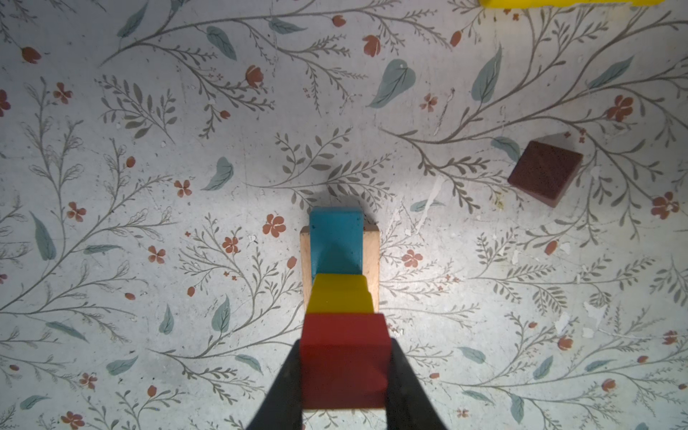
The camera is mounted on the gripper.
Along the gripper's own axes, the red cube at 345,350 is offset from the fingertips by 0.0 inches to the right, 0.6 inches up and 0.4 inches back.
